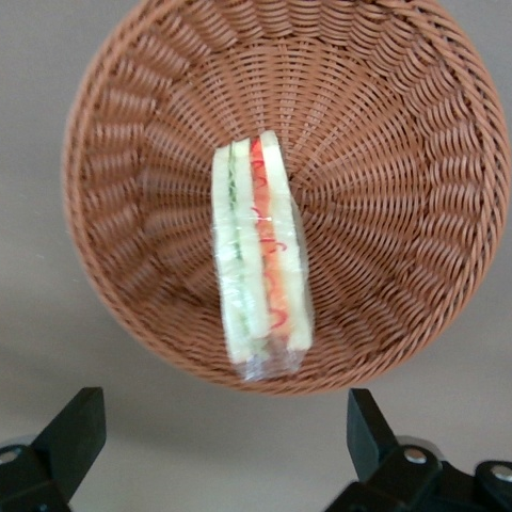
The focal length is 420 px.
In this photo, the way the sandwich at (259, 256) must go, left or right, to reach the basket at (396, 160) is right.
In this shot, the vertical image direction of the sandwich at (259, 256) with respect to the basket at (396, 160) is down.
